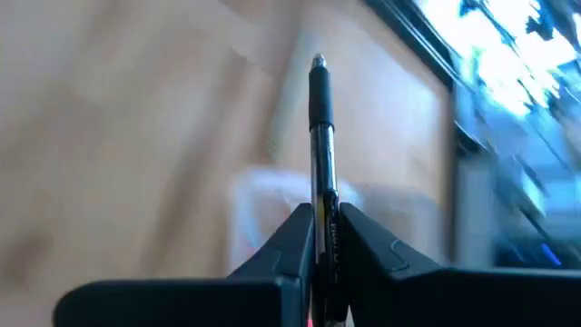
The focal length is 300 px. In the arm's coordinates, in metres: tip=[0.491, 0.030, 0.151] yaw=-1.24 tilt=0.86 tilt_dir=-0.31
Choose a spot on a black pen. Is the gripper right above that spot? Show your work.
Black pen: at (320, 136)
Where the gripper would land: (197, 233)
Offset right in the image ~ -0.008 m, ignoring height (the point only appears right of the landing spot because of the viewpoint)
Offset up in the image ~ 0.026 m
Image right, in the arm's axes = (cos(yaw), sin(yaw)) = (cos(-1.24), sin(-1.24)) = (0.325, -0.946)
Image up, in the arm's axes = (-sin(yaw), cos(yaw)) = (0.946, 0.325)
Move = offset right * image right + offset up * image up = -0.008 * (0.325, -0.946) + 0.026 * (0.946, 0.325) = (0.022, 0.016) m
New position = tip + move = (0.491, 0.030) + (0.022, 0.016) = (0.513, 0.046) m
Distance to move = sqrt(0.022**2 + 0.016**2) = 0.027 m
Lined up (within 0.02 m)? 0.027 >= 0.02, so no
